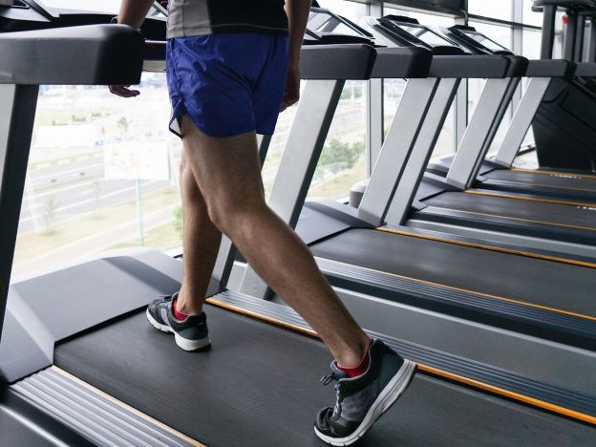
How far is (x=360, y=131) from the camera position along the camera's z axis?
475 cm

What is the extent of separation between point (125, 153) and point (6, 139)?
180 cm

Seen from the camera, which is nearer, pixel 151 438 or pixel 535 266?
pixel 151 438

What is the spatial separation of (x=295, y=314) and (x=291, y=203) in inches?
18.2

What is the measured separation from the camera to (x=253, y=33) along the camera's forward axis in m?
1.32

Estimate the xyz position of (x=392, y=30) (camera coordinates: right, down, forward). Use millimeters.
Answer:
(525, -1080, 3290)

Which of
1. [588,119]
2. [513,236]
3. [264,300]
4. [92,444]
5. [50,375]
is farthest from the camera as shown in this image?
[588,119]

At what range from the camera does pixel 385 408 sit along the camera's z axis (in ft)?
4.29

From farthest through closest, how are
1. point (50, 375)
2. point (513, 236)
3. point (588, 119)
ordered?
point (588, 119) > point (513, 236) > point (50, 375)

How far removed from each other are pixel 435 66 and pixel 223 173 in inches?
89.7

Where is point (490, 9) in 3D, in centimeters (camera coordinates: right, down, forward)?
(223, -248, 682)

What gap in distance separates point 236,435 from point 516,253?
212cm

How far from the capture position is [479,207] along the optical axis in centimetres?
408

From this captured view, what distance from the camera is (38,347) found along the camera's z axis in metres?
1.81

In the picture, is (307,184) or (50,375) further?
(307,184)

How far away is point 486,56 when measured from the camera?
11.3 ft

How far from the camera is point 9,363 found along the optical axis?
5.59 ft

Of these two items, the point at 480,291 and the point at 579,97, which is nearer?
the point at 480,291

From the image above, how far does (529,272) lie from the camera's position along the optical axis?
2776 millimetres

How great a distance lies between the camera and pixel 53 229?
2.88 m

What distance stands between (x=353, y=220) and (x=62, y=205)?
5.40 feet

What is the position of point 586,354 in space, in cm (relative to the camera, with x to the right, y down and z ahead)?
(98, 44, 199)

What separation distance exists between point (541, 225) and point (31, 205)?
2838 millimetres
